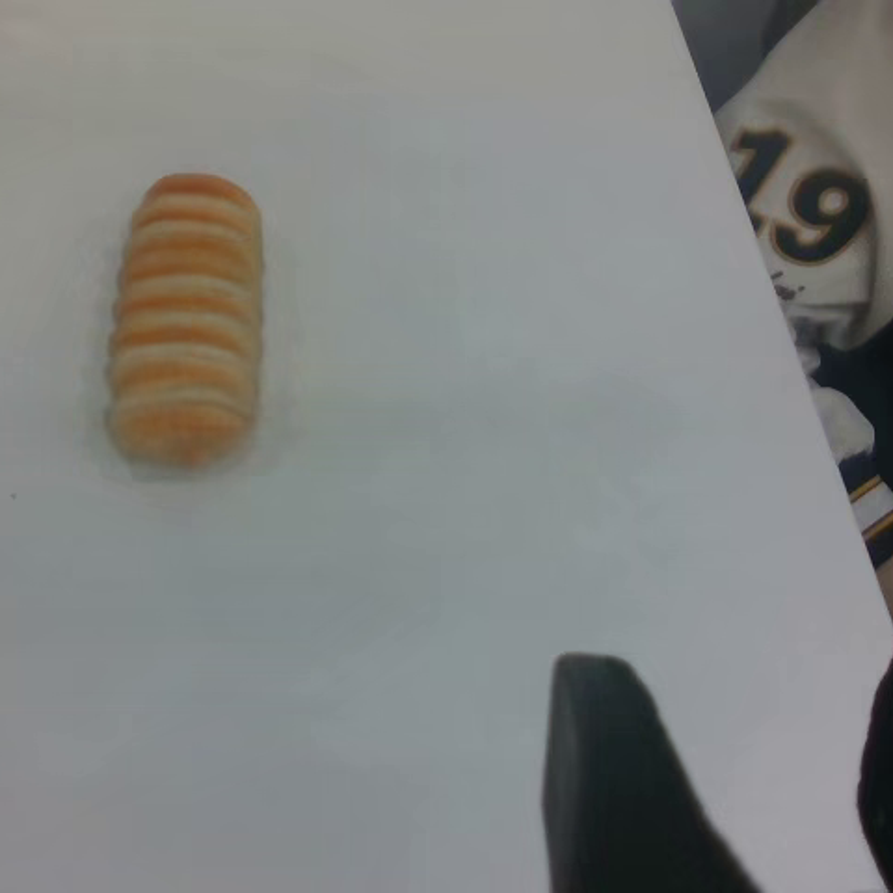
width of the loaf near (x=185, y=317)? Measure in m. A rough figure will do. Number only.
0.06
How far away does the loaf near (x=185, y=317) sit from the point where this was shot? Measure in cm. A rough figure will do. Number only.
47
